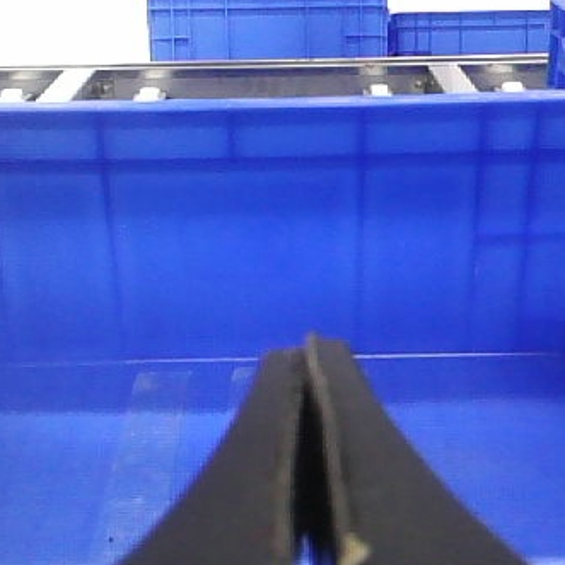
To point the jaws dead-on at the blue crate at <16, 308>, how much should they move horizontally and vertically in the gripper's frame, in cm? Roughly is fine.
left by 16 cm and down by 17 cm
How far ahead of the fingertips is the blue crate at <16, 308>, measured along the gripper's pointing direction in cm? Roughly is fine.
33 cm
